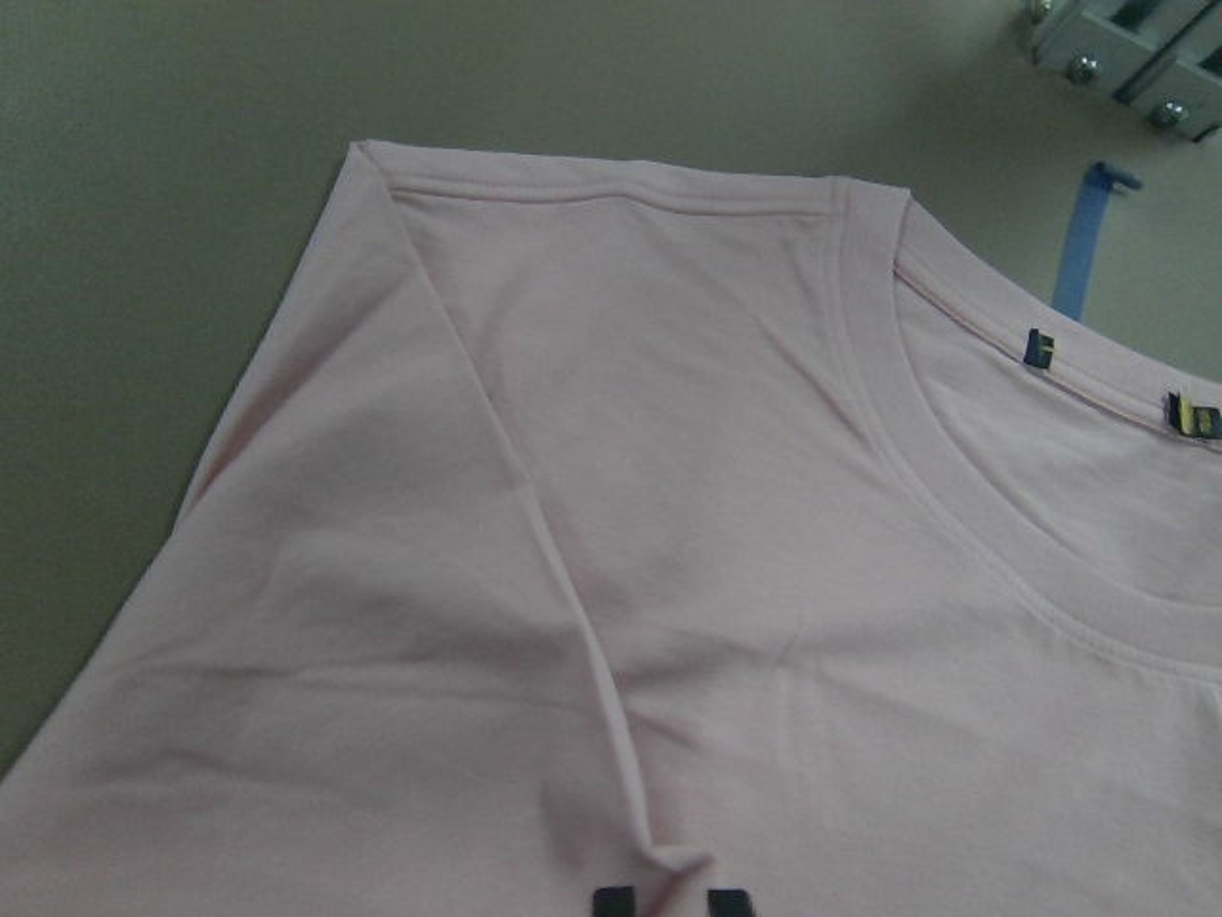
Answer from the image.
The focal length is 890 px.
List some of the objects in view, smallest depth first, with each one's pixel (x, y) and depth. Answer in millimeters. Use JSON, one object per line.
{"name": "metal bracket", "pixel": [1161, 60], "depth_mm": 274}
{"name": "blue tape strip", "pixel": [1081, 237], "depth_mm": 276}

